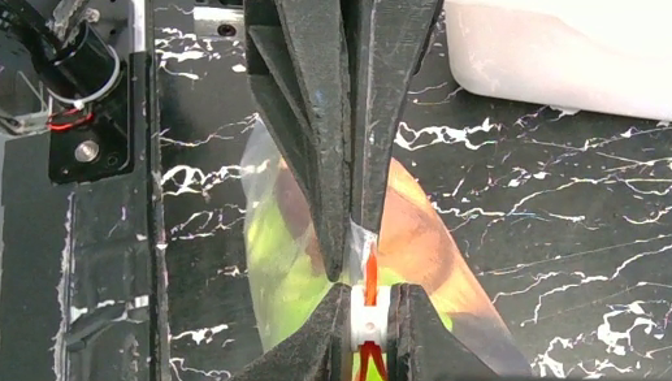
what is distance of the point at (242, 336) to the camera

420 millimetres.

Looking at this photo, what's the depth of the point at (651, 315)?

374 millimetres.

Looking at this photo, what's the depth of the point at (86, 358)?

432 millimetres.

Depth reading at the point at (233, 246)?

453 millimetres.

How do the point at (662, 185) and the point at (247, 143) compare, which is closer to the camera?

The point at (662, 185).

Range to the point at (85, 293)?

456 millimetres.

